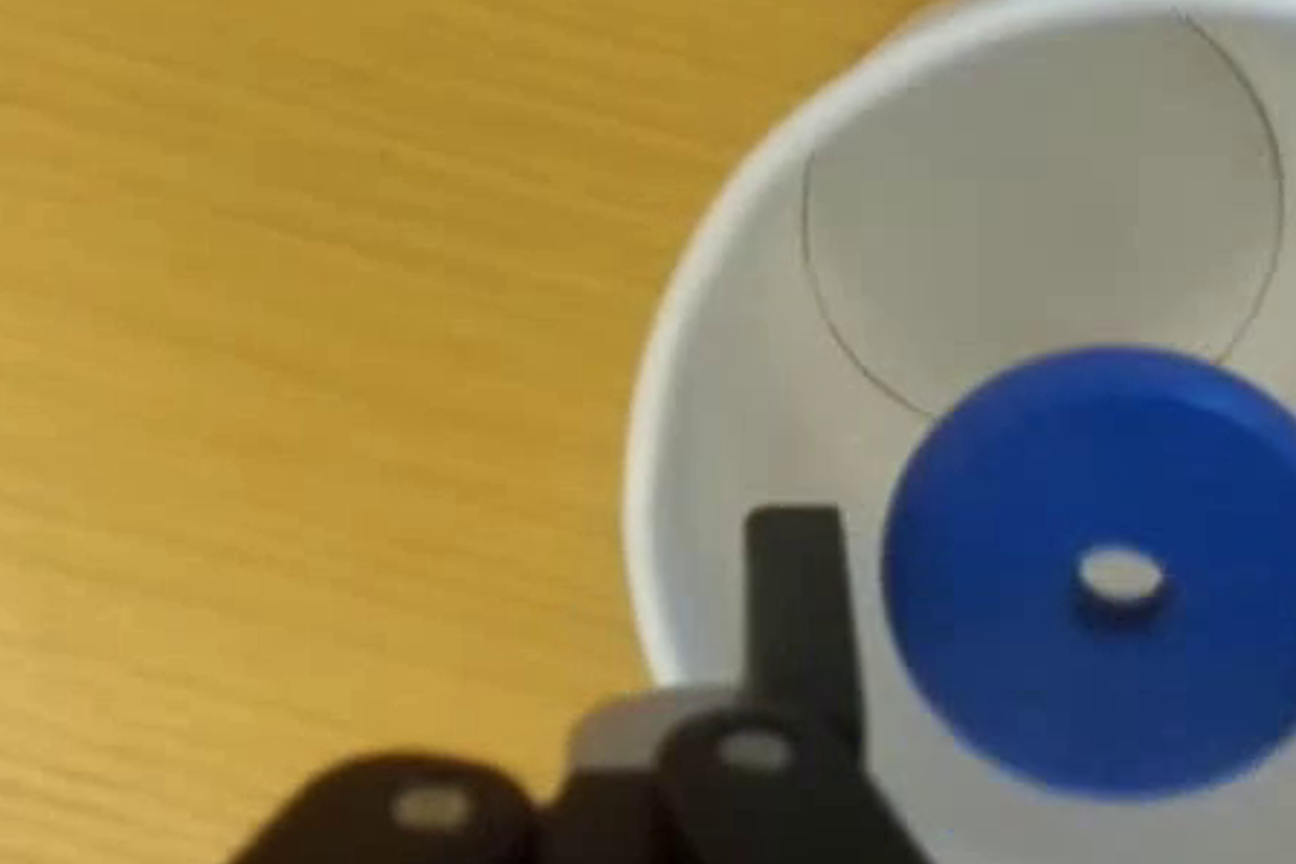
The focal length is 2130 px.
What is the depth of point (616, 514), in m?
0.292
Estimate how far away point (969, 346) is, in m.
0.272
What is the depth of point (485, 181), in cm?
27.7
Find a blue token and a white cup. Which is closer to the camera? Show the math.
Blue token: at (1114, 555), depth ~ 16.9 cm
White cup: at (1204, 163), depth ~ 26.1 cm
Depths: 16.9 < 26.1
Closer to the camera: blue token
